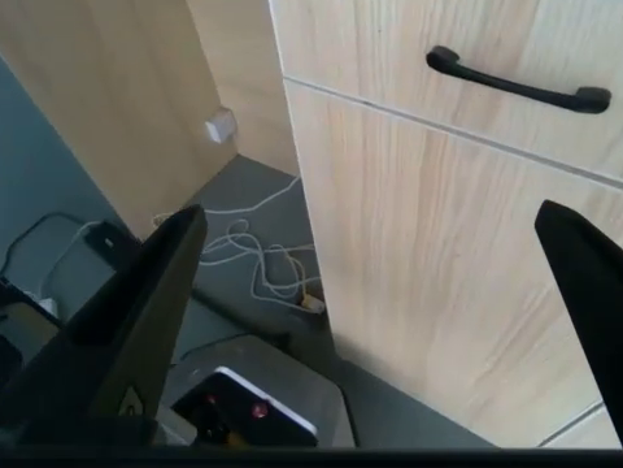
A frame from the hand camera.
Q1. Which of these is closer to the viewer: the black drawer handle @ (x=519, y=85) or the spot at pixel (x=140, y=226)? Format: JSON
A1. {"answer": "black drawer handle @ (x=519, y=85)"}

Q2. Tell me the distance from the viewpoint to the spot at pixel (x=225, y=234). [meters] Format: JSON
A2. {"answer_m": 1.38}

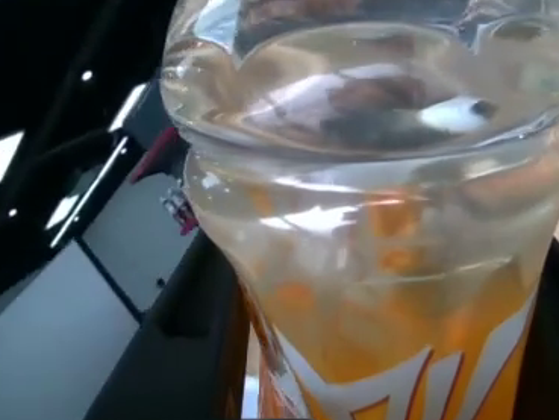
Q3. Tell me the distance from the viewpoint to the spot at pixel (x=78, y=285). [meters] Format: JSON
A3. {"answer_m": 0.71}

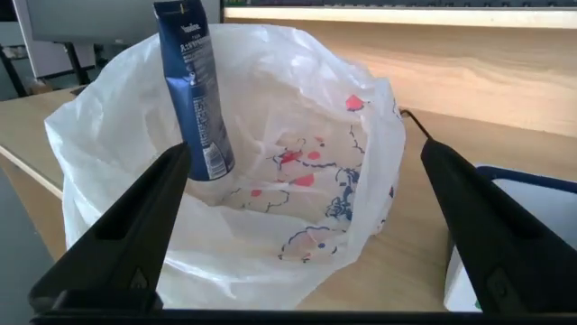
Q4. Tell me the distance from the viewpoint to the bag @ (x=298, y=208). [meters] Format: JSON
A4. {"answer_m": 0.31}

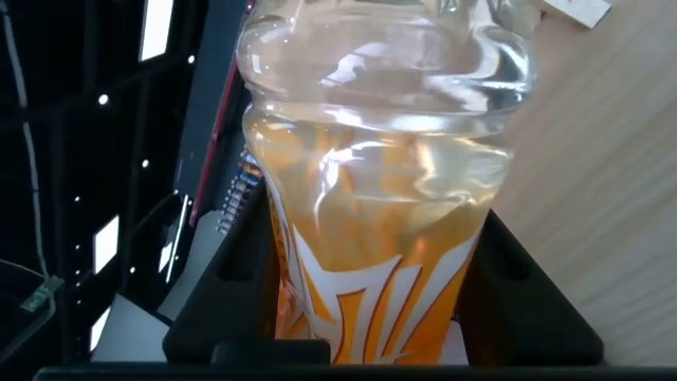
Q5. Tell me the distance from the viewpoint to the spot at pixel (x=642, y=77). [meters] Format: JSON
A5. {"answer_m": 0.22}

